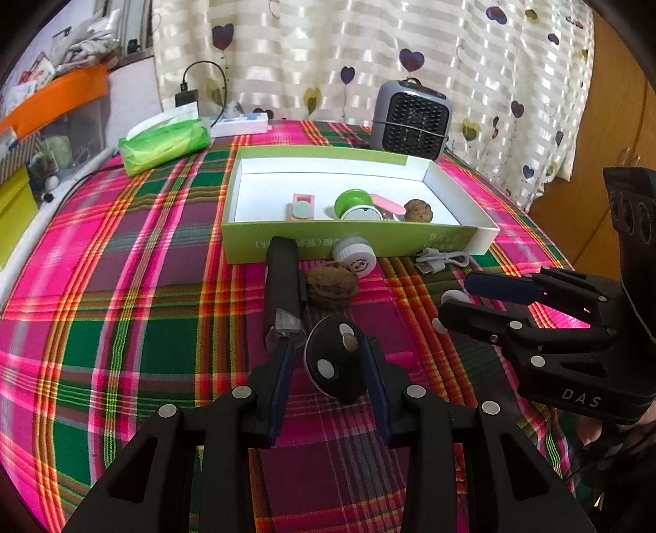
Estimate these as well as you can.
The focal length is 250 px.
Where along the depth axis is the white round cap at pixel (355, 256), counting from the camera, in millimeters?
Around 157 mm.
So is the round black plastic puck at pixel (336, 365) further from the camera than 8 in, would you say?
Nope.
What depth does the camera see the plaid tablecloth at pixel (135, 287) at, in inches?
I'd say 5.6 in.
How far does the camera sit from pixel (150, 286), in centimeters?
Roughly 14.4 cm from the viewpoint.
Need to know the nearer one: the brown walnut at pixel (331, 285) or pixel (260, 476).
It looks like pixel (260, 476) is nearer.
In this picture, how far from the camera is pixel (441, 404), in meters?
Approximately 0.067 m.
